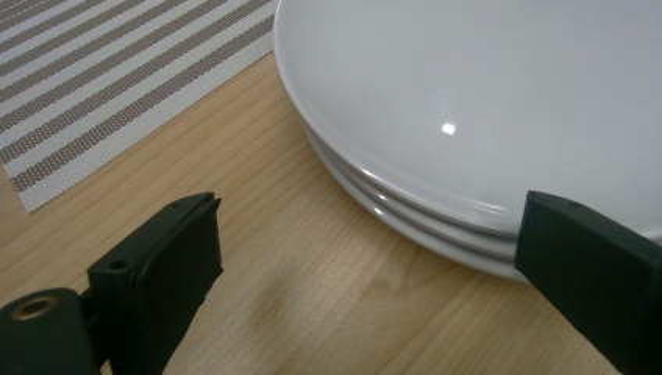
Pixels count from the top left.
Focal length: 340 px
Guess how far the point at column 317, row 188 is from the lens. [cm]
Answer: Approx. 14 centimetres
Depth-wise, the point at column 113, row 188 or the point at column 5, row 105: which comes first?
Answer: The point at column 113, row 188
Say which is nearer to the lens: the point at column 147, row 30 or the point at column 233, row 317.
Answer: The point at column 233, row 317
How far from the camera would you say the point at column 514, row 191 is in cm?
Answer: Approx. 12 centimetres
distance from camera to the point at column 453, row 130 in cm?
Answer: Approx. 14 centimetres
